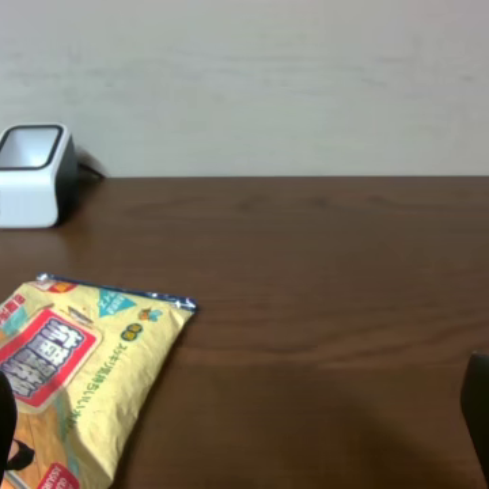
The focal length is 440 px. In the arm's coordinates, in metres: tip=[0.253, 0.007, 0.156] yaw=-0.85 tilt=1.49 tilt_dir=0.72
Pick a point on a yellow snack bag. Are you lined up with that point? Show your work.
Yellow snack bag: pixel (75, 338)
Spot straight below the gripper: below the picture
Gap right in the picture: about -0.103 m
Gap up in the picture: about 0.157 m
Picture right, in the arm's axes = (cos(yaw), sin(yaw)) = (cos(-0.85), sin(-0.85)) = (0.660, -0.751)
Picture up, in the arm's axes = (-sin(yaw), cos(yaw)) = (0.751, 0.660)
Move = gap right * picture right + gap up * picture up = -0.103 * (0.660, -0.751) + 0.157 * (0.751, 0.660) = (0.050, 0.181) m
Goal = tip + move = (0.253, 0.007) + (0.050, 0.181) = (0.303, 0.188) m
Distance to move = sqrt(0.050^2 + 0.181^2) = 0.188 m
Lined up (within 0.02 m)? 0.188 >= 0.02, so no
